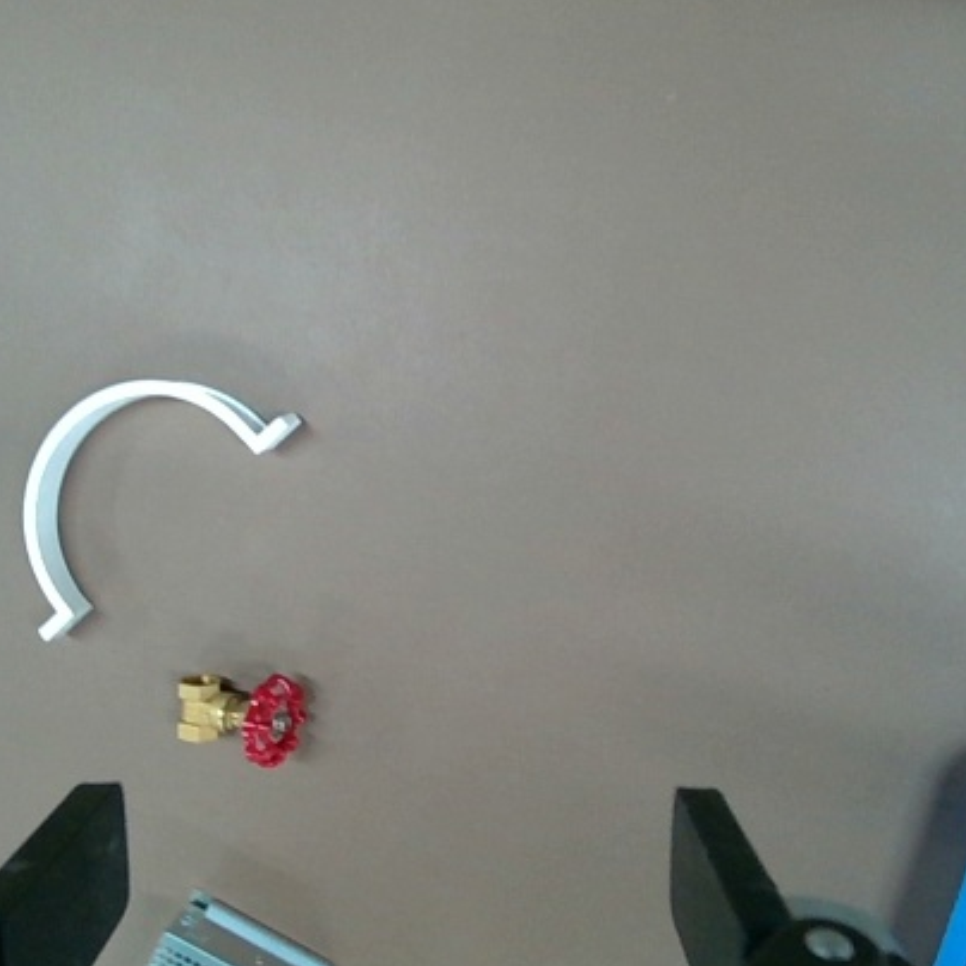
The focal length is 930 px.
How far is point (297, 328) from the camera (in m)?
0.54
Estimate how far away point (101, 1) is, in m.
0.54
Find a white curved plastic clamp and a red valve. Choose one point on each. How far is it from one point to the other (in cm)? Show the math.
White curved plastic clamp: at (261, 436), depth ≈ 51.7 cm
Red valve: at (276, 706), depth ≈ 51.4 cm
Gap in the image plane ≈ 15.0 cm
Depth gap = 51.7 - 51.4 = 0.3 cm
Straight-line distance = √(gap in the image plane² + depth gap²) = √(15.0² + 0.3²) = 15.0 cm
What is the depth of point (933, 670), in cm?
50.6
